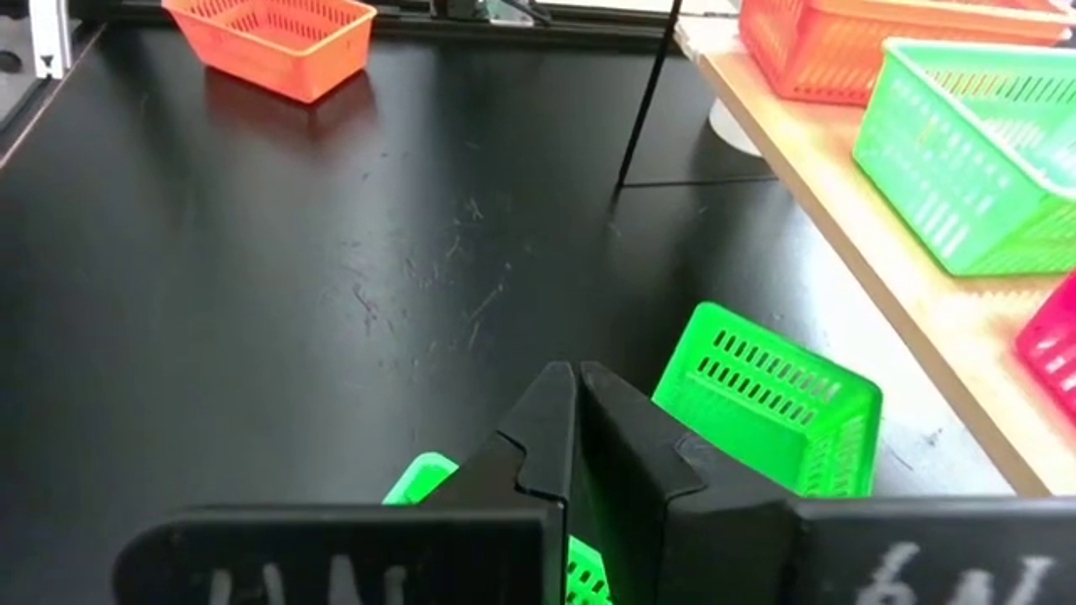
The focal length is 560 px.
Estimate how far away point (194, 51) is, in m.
0.503
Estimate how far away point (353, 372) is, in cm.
32.8
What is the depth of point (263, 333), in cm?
33.6
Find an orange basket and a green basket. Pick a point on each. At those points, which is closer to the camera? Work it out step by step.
Orange basket: pixel (296, 27), depth ≈ 52.4 cm
Green basket: pixel (965, 143), depth ≈ 21.7 cm
Compare the depths: 21.7 < 52.4
Closer: green basket
